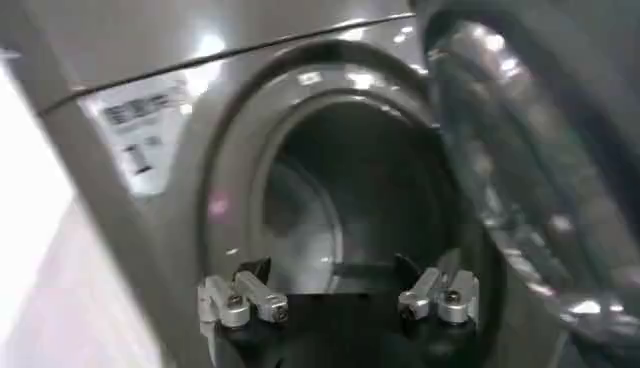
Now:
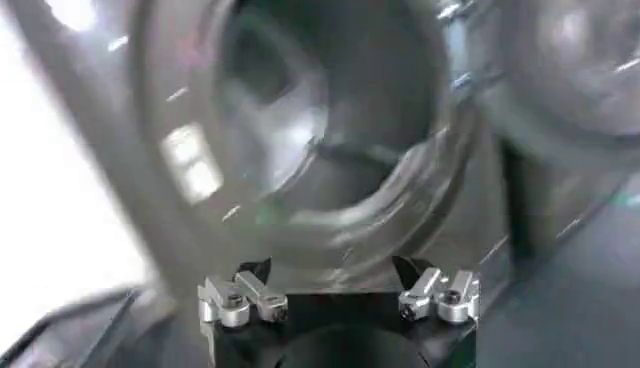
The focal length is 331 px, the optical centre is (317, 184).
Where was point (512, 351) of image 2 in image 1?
out of view
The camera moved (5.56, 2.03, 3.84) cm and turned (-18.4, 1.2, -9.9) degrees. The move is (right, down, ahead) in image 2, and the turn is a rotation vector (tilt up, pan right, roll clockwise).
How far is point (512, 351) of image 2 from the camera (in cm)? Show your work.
In image 1: out of view, so can't triangulate
Depth by eye: about 61.9 cm
